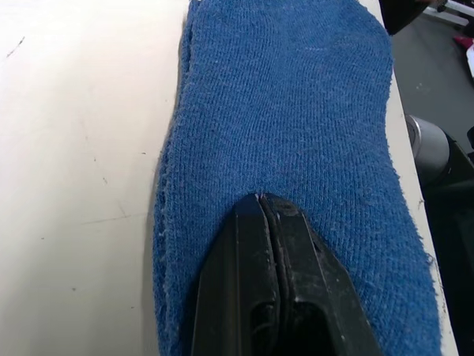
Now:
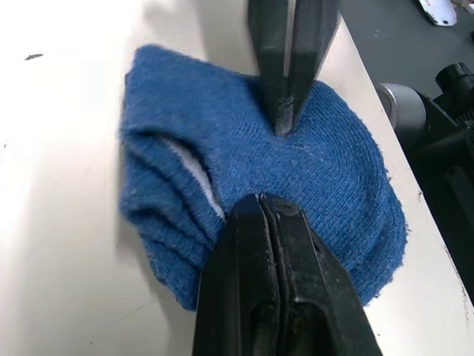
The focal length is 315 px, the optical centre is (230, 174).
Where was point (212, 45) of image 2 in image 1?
hidden
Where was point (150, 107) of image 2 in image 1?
moved
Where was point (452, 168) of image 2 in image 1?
[464, 210]
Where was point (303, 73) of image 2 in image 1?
moved
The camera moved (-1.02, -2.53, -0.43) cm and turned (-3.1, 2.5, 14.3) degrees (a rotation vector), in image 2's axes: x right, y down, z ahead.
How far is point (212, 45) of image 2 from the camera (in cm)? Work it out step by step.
In image 1: hidden, so can't triangulate
Depth ≈ 15.5 cm
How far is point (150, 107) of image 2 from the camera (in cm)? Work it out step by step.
In image 1: it moved, so can't triangulate
Depth ≈ 8.9 cm
